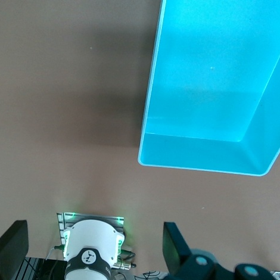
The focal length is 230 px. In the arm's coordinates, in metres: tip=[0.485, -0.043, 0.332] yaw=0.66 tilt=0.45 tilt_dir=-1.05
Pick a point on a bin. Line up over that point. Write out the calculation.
Bin: at (201, 159)
Going straight down, the gripper lands at: (116, 82)
Offset right in the picture ~ 0.167 m
Offset up in the picture ~ -0.124 m
Picture right, in the arm's axes = (cos(yaw), sin(yaw)) = (cos(0.66), sin(0.66)) = (0.790, 0.613)
Picture up, in the arm's axes = (-sin(yaw), cos(yaw)) = (-0.613, 0.790)
Move = offset right * picture right + offset up * picture up = 0.167 * (0.790, 0.613) + (-0.124) * (-0.613, 0.790) = (0.208, 0.004) m
Goal = tip + move = (0.485, -0.043) + (0.208, 0.004) = (0.693, -0.039) m
Length of the move = sqrt(0.208**2 + 0.004**2) = 0.208 m
Already lined up (within 0.02 m)? 0.208 >= 0.02, so no
